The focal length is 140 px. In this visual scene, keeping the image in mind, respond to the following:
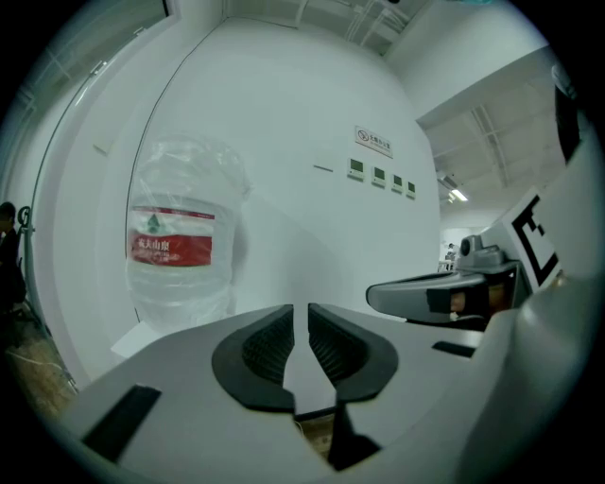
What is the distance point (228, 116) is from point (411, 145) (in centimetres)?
101.8

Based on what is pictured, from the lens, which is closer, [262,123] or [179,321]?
[179,321]

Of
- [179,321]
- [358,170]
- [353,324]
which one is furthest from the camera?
[358,170]

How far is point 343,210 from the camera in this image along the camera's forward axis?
1.741 feet

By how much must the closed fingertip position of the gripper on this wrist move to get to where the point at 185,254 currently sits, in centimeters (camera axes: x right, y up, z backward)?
(-20.6, 2.8, -9.2)

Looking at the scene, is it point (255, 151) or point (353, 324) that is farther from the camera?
point (255, 151)

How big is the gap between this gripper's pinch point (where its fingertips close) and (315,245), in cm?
39.4

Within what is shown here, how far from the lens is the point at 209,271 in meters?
0.24

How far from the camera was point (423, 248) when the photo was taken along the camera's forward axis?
2.231ft

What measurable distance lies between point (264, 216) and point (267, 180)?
0.13 m

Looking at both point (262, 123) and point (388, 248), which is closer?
point (262, 123)

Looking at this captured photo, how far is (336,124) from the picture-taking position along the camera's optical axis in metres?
0.52

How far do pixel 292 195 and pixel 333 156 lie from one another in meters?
0.24

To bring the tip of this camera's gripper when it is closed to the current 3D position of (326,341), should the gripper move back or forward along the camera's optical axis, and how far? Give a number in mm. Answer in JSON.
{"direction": "back", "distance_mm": 24}

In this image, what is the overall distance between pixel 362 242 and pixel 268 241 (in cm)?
36.7

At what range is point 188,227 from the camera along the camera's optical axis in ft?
0.67

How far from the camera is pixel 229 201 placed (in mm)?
261

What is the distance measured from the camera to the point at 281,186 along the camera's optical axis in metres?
0.47

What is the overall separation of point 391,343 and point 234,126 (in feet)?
2.14

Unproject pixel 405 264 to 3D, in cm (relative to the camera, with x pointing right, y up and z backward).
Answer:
(52.4, -12.5, -63.3)

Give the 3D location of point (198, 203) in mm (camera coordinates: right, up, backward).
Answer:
(-180, 62, -210)

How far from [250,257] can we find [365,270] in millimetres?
453

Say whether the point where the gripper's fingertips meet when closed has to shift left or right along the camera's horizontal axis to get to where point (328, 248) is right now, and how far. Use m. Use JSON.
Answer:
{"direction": "right", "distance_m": 0.087}

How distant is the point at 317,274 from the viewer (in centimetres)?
50.2

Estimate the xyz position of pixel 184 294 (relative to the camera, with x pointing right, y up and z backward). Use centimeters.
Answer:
(-21.4, -10.0, -20.7)

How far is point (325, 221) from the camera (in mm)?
510

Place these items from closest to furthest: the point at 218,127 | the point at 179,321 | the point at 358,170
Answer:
1. the point at 179,321
2. the point at 218,127
3. the point at 358,170
